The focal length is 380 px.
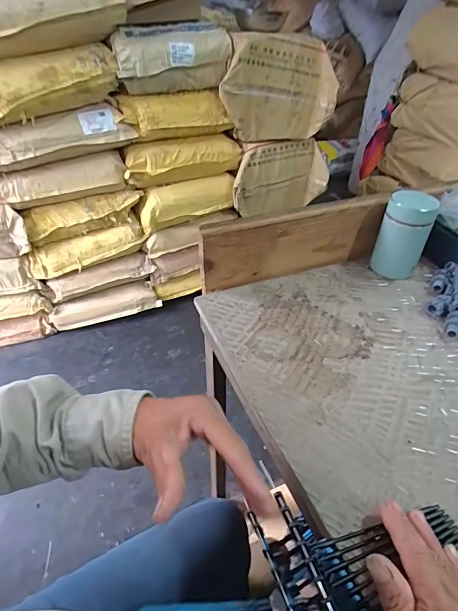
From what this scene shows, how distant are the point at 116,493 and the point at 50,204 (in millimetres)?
903

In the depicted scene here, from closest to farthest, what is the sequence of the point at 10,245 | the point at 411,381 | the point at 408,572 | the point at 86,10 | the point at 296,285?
1. the point at 408,572
2. the point at 411,381
3. the point at 296,285
4. the point at 86,10
5. the point at 10,245

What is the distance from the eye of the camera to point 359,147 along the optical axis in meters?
2.276

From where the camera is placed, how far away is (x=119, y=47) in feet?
3.583

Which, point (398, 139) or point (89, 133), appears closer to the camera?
point (89, 133)

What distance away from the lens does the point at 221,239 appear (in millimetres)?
484

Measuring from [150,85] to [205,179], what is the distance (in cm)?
35.1

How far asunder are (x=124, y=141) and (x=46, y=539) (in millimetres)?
1155

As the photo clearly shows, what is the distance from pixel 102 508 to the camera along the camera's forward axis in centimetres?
102.0

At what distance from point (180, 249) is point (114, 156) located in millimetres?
408

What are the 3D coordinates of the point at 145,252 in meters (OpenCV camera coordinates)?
(-0.316, -0.200, 1.449)

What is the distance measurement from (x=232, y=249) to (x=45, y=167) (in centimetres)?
93.7

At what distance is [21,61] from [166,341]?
3.219ft

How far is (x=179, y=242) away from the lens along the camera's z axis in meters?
1.473

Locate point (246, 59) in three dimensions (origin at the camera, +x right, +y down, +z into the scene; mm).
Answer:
(53, -752, 1174)

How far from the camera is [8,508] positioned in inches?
40.01

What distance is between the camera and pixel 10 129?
3.503 feet

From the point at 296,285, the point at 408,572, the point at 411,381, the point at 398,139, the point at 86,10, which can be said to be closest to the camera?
the point at 408,572

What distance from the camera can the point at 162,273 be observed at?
60.10 inches

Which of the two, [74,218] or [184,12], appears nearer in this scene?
[184,12]

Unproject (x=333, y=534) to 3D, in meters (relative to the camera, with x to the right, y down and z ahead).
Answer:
(0.082, 0.180, 0.302)

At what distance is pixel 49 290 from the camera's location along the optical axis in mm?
1384

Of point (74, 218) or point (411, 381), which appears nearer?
point (411, 381)
